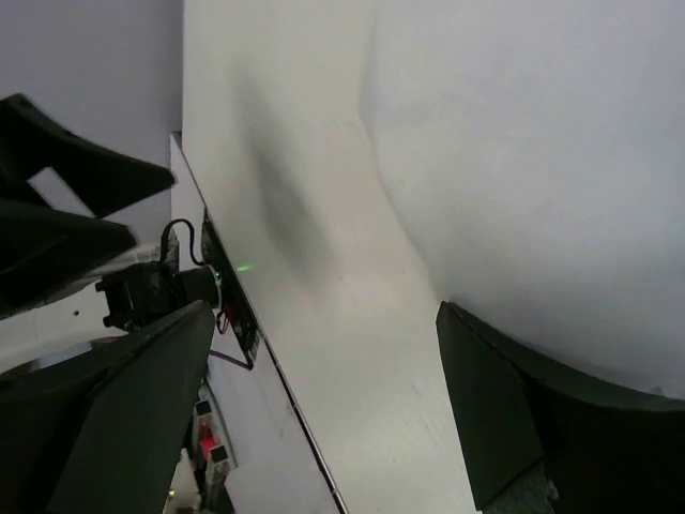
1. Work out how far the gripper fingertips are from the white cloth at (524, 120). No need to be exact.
4 inches.
